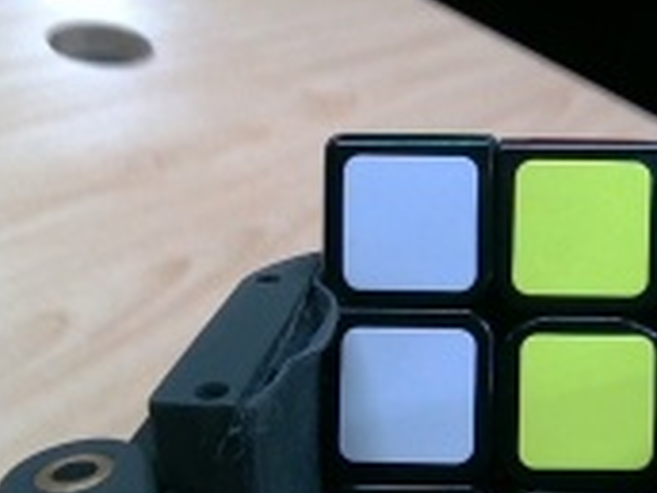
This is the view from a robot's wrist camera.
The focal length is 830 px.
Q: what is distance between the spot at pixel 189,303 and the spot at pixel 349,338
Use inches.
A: 8 in
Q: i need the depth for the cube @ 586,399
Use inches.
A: 3 in
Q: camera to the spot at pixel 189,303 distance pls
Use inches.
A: 12 in
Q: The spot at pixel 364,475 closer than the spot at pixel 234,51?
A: yes
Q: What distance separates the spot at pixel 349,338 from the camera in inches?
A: 4 in
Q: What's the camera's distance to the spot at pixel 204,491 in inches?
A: 3 in
